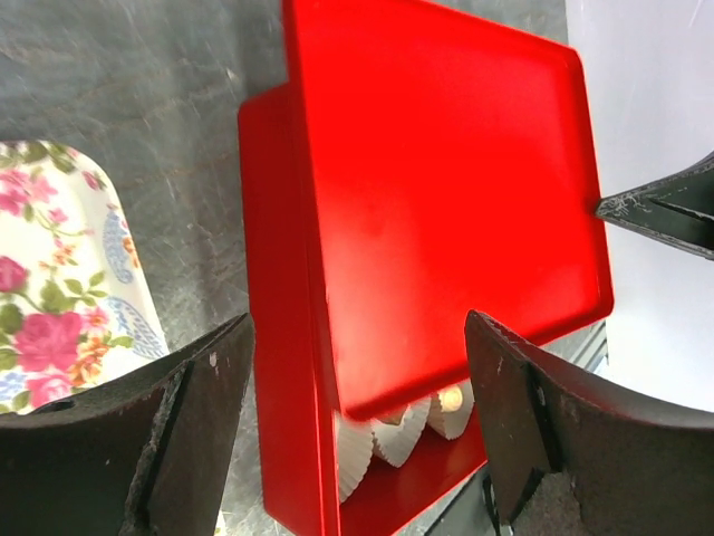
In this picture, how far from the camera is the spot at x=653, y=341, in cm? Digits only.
67.0

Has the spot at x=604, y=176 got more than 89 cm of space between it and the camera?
nope

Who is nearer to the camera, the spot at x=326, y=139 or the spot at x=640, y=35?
spot at x=326, y=139

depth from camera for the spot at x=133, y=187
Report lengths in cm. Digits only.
19.9

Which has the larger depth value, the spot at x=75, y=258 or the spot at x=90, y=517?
spot at x=75, y=258

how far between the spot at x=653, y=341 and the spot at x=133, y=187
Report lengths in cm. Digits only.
74.3

